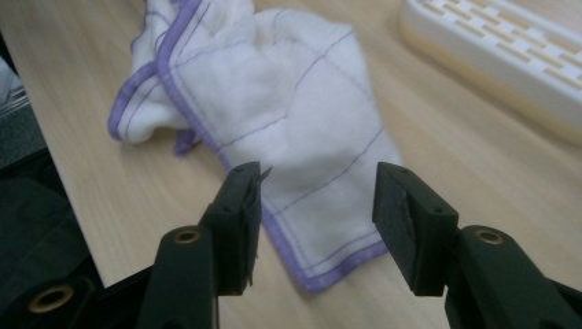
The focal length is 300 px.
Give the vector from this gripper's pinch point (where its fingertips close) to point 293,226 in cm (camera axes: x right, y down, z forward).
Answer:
(-0.8, 2.5, 3.9)

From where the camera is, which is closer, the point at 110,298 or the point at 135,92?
the point at 110,298

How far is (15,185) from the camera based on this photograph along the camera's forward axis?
0.263 meters

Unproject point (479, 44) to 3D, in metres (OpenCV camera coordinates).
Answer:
(0.114, -0.072, 0.179)

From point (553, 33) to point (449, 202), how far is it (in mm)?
141

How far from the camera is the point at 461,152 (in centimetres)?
17.1

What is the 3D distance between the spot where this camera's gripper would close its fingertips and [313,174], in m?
0.038

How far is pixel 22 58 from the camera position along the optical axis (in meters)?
0.225

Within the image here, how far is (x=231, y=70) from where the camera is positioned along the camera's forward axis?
0.502ft

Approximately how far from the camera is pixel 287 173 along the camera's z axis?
148 mm

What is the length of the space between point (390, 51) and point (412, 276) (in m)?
0.178

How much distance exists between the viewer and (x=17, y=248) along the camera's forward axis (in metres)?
0.238

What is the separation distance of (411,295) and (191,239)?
11.5cm

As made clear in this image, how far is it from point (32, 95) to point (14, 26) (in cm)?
8.4

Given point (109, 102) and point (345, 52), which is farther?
point (109, 102)

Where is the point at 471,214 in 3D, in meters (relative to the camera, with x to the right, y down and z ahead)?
(0.094, 0.026, 0.154)

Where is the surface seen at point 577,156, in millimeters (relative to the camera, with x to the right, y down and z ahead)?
(161, -4, 166)

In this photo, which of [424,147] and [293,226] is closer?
[293,226]

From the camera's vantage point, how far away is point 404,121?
18.3 centimetres

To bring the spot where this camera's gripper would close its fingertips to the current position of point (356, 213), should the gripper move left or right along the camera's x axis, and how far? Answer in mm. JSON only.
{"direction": "right", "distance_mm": 25}

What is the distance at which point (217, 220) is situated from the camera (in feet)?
0.230

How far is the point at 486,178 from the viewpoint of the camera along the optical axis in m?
0.163

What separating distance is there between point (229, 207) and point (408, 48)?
0.634 ft

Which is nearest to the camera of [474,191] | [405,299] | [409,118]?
[405,299]

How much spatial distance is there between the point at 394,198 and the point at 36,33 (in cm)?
30.0

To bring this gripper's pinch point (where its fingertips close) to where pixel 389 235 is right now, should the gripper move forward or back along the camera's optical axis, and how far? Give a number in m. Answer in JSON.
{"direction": "back", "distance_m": 0.021}

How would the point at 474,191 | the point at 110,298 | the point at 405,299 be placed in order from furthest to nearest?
the point at 474,191
the point at 405,299
the point at 110,298
